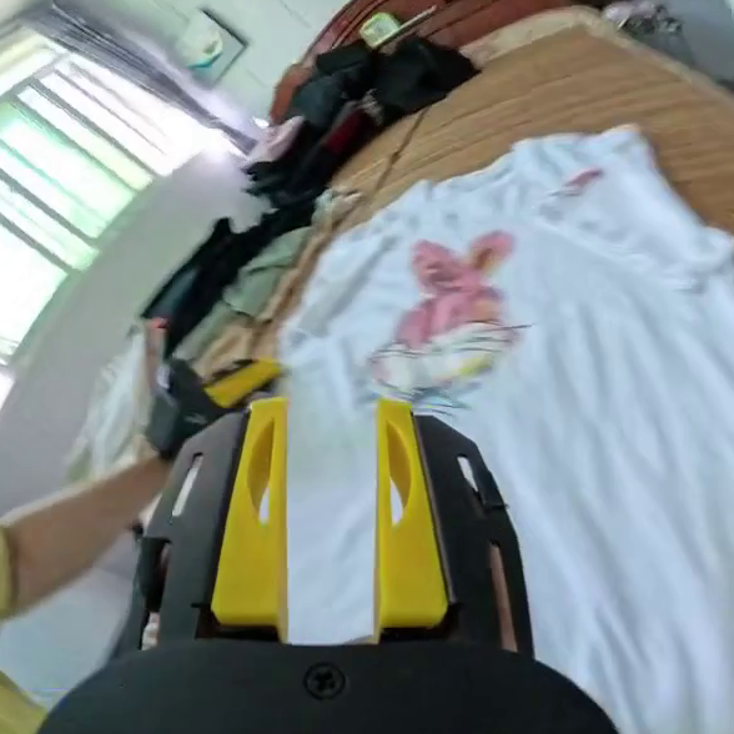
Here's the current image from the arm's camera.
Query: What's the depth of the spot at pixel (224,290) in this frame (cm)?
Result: It's 73.7 cm away.
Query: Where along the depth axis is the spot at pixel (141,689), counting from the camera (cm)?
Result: About 3.0 cm.
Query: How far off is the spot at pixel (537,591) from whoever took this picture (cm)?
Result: Looks like 15.2 cm.
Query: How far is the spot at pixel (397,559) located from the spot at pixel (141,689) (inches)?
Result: I get 2.1 in.
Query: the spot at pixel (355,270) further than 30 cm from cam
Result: yes
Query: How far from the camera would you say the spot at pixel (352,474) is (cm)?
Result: Roughly 29.8 cm from the viewpoint.
